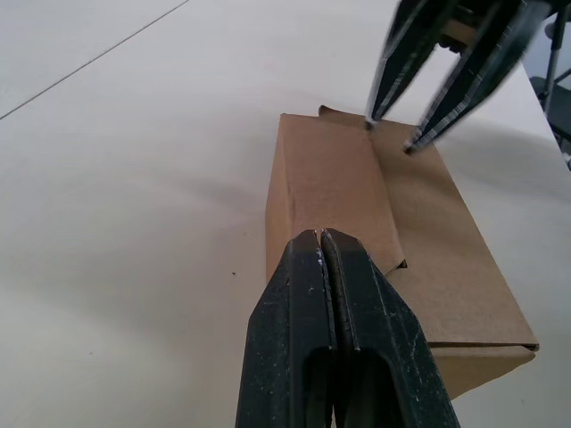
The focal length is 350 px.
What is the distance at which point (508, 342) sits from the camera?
0.091 m

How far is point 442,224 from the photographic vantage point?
11.7 centimetres

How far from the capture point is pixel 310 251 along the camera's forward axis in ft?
0.252

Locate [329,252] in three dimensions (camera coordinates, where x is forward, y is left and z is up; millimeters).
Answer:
(78, -10, -9)

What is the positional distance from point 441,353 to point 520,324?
0.089ft

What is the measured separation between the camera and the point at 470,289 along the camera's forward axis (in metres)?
0.101

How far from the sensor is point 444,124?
11.9 centimetres

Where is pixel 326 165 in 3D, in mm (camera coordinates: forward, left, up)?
(125, -15, 16)

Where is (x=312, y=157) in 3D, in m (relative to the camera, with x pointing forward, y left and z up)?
(0.127, -0.010, 0.020)

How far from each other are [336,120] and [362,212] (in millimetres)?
46

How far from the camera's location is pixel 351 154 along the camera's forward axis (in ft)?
0.426

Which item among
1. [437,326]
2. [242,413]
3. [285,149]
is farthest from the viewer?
[285,149]

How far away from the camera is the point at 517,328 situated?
0.314ft

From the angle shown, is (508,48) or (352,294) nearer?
(352,294)

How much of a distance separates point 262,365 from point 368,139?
3.99 inches

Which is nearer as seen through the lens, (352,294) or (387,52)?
(352,294)

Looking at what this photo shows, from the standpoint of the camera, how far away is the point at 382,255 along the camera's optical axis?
10.2cm

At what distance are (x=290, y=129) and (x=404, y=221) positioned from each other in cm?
5.3

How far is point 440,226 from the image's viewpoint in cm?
11.6

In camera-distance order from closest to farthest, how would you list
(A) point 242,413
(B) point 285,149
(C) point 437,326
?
(A) point 242,413 → (C) point 437,326 → (B) point 285,149

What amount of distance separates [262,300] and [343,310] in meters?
0.016

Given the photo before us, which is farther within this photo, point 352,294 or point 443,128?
point 443,128
